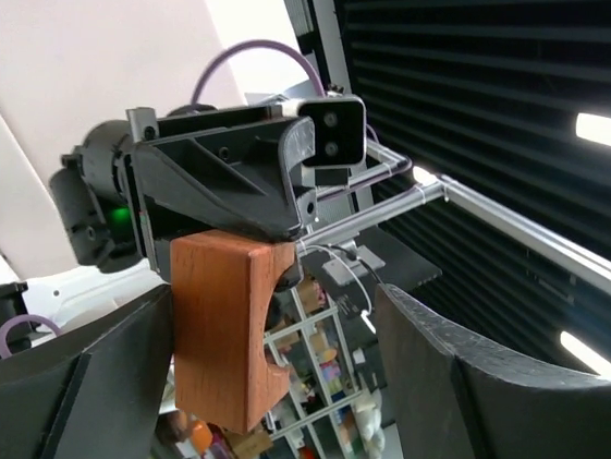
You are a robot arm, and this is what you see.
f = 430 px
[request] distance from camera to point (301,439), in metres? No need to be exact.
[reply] Roughly 5.46 metres
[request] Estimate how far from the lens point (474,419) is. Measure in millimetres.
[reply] Roughly 70 millimetres
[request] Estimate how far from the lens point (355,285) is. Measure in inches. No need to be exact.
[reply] Roughly 34 inches
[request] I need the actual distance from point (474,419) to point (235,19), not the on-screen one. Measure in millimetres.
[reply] Roughly 2115 millimetres
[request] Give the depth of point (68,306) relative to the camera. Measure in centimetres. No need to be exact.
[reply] Roughly 50 centimetres
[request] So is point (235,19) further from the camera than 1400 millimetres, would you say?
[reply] Yes
